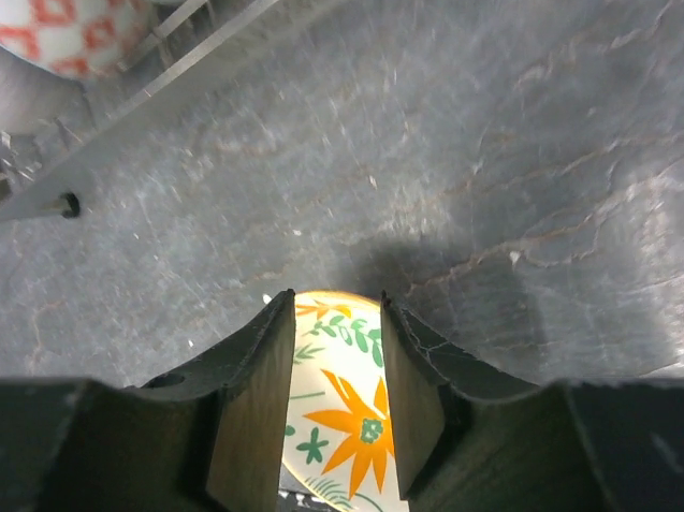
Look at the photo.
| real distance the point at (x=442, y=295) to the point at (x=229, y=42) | 19 centimeters. |
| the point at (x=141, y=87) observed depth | 29 centimeters. |
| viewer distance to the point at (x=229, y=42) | 24 centimeters. |
